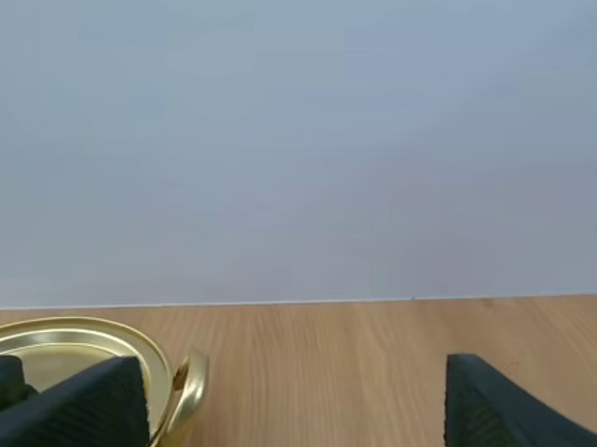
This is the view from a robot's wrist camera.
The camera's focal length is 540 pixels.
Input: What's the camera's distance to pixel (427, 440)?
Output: 34.5 centimetres
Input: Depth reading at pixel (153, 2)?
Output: 40.6 centimetres
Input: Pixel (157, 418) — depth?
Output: 27.0 centimetres
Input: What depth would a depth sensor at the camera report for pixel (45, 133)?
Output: 45.3 centimetres
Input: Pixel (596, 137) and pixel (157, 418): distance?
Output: 41.4 centimetres
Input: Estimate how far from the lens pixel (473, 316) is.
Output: 47.0 centimetres
